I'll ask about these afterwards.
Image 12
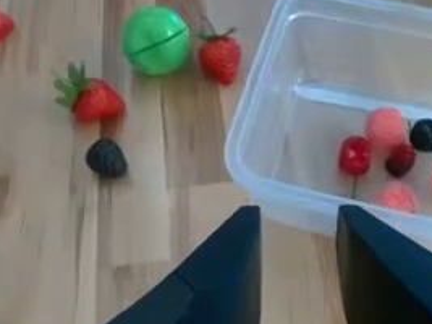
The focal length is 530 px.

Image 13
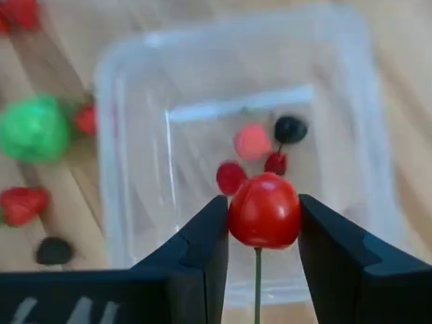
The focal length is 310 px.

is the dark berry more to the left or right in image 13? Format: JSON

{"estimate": "right"}

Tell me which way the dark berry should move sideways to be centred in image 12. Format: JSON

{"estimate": "right"}

